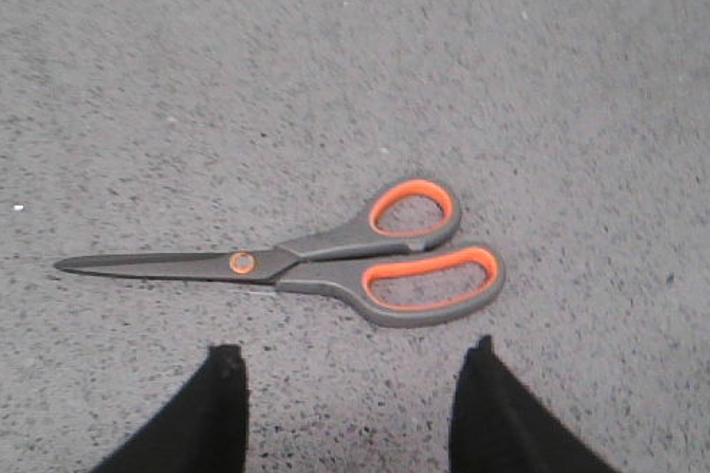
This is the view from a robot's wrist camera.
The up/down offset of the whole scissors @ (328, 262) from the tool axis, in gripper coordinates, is 0.071 meters down.
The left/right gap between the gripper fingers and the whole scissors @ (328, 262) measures 0.010 meters left.
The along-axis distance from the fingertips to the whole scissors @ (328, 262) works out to 0.197 meters.
